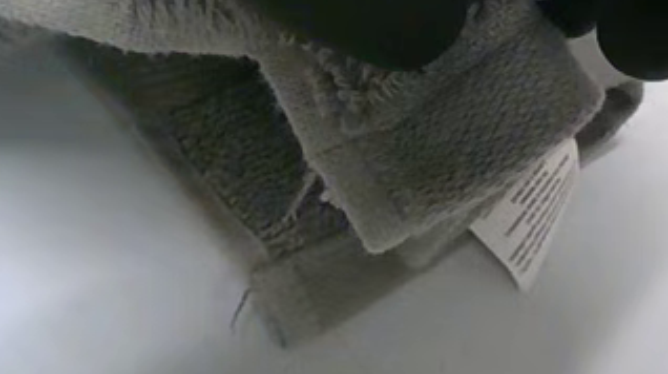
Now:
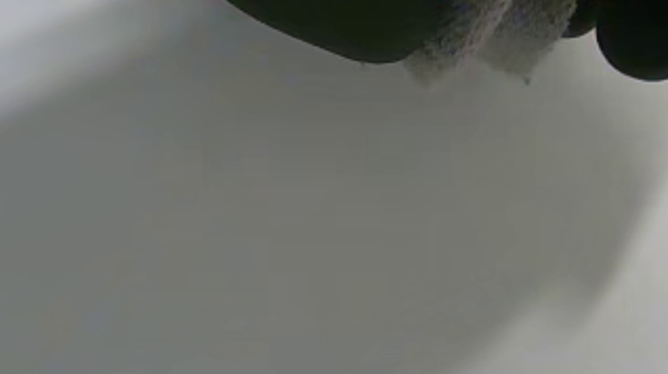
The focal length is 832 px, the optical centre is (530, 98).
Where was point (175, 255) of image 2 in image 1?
out of view
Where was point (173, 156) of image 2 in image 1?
out of view
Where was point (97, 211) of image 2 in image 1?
out of view
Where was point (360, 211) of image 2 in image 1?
out of view
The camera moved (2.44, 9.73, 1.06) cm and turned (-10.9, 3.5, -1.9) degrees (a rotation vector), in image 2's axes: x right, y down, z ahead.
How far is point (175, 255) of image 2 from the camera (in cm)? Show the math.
In image 1: out of view, so can't triangulate
Depth by eye ≈ 12.2 cm
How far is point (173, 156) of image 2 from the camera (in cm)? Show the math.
In image 1: out of view, so can't triangulate
Depth by eye ≈ 13.0 cm
